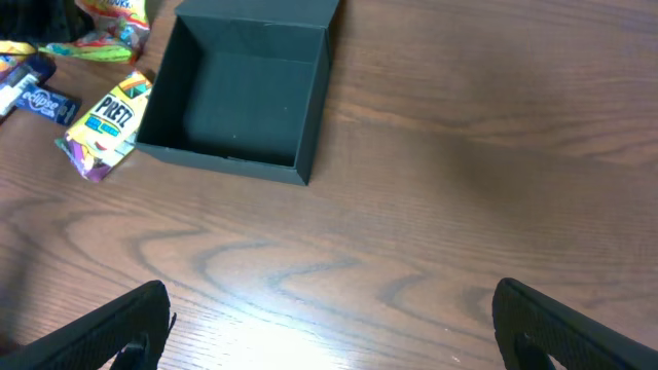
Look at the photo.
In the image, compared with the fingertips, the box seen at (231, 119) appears higher.
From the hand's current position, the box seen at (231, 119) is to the left.
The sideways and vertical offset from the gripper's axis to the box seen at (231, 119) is 5.3 inches to the left and 1.6 inches down.
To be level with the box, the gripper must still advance 15.3 inches.
